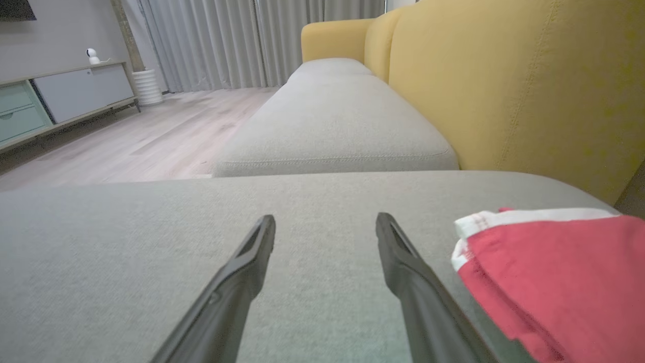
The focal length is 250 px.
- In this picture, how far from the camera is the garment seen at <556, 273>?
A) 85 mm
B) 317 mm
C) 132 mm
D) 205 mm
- C) 132 mm
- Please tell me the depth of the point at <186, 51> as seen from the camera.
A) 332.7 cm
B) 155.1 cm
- A) 332.7 cm
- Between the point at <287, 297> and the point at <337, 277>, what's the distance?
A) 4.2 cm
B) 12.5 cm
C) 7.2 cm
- A) 4.2 cm
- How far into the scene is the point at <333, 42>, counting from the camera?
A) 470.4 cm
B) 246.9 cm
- B) 246.9 cm
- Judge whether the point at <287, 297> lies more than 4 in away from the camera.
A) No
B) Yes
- B) Yes
